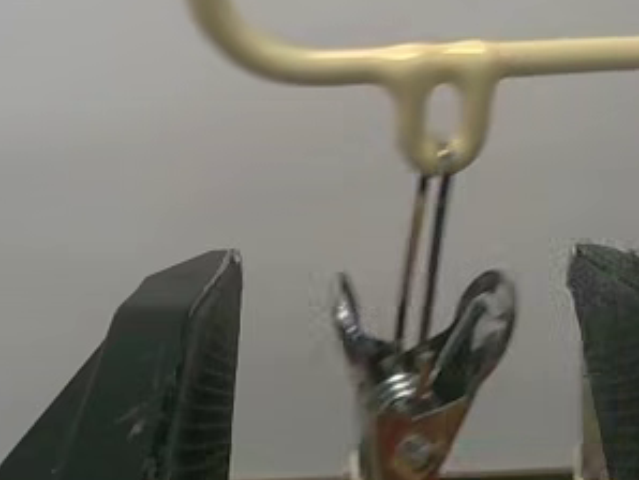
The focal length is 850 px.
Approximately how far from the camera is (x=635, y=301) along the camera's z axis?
84mm

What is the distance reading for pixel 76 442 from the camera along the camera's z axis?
2.71 inches

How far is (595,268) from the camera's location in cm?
9.8

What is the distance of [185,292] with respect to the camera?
0.282 ft

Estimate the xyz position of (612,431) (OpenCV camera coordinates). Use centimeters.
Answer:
(3.3, 2.1, 9.5)

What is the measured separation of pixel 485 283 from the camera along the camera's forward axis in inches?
6.71

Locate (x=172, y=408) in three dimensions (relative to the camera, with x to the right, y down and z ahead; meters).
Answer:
(-0.012, 0.014, 0.071)

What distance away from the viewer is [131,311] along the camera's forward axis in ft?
0.271

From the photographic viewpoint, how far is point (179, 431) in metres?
0.070

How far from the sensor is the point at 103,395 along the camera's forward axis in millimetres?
73

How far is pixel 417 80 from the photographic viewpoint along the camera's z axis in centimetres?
17.5

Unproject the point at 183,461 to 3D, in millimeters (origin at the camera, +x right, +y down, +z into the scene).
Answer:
(-11, 18, 71)
